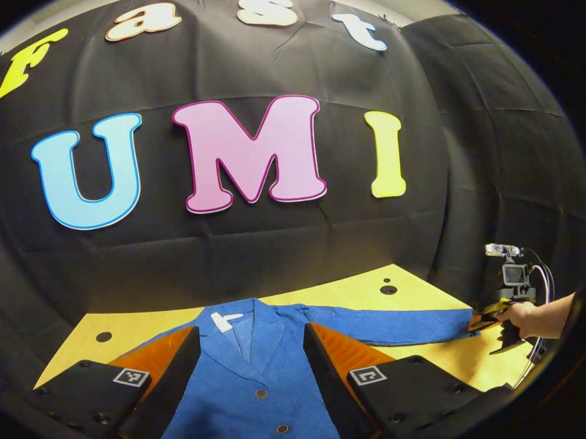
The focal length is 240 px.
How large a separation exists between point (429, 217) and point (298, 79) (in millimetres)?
687

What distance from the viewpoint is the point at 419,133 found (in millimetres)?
647

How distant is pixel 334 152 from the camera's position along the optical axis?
0.570m

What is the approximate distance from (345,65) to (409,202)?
0.520 metres

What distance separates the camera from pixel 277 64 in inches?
18.22

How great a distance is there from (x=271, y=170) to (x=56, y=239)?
24.96 inches

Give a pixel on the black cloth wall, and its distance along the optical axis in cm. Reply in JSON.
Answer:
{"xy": [235, 239], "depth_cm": 56.3}

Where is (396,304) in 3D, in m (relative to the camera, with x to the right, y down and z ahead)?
(0.287, 0.248, 0.537)

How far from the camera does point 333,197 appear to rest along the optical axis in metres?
0.611

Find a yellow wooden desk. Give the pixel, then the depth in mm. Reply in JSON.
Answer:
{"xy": [134, 326], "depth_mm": 454}

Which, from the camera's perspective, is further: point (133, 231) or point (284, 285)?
point (284, 285)

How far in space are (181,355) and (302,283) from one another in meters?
0.610

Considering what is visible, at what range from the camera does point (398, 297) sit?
569mm

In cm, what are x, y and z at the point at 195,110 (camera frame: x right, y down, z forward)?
(-20.3, -28.2, 43.0)

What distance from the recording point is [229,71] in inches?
16.98

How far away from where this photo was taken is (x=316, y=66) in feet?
1.633

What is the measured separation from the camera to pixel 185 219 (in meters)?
0.502

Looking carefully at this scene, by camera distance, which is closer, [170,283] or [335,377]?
[335,377]

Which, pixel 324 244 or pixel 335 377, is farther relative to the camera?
pixel 324 244
